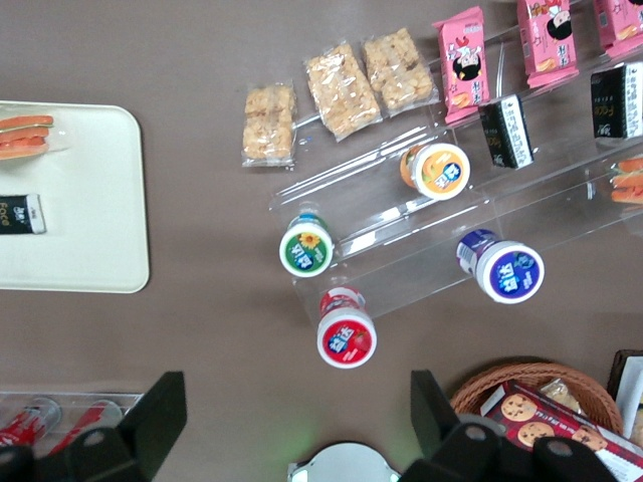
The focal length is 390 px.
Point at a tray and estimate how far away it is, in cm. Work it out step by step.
Position in the image: (87, 183)
Edge pixels: (74, 104), (74, 290)
Size in the image = 290 - 104 = 186 px
Real size ≈ 26.9 cm
Distance = focal length × real size / size in the image = 390 × 26.9 / 186 = 56.4 cm
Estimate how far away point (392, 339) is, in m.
0.607
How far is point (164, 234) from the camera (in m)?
0.564
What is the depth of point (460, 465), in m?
0.082
